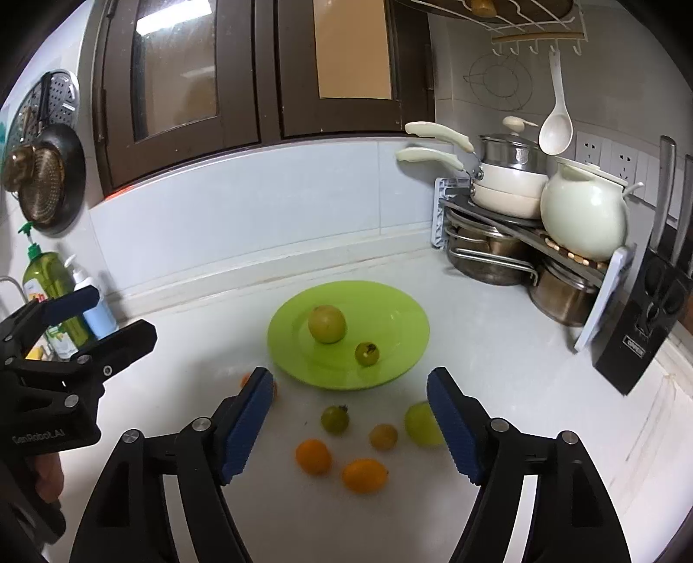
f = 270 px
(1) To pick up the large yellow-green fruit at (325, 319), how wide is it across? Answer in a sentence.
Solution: The large yellow-green fruit at (325, 319) measures 2 in across.
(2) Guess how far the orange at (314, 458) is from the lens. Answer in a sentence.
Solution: Along the camera's viewing axis, the orange at (314, 458) is 8 in out.
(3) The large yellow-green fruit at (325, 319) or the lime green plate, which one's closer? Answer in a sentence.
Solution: Comparing the lime green plate with the large yellow-green fruit at (325, 319), the nearer to the camera is the large yellow-green fruit.
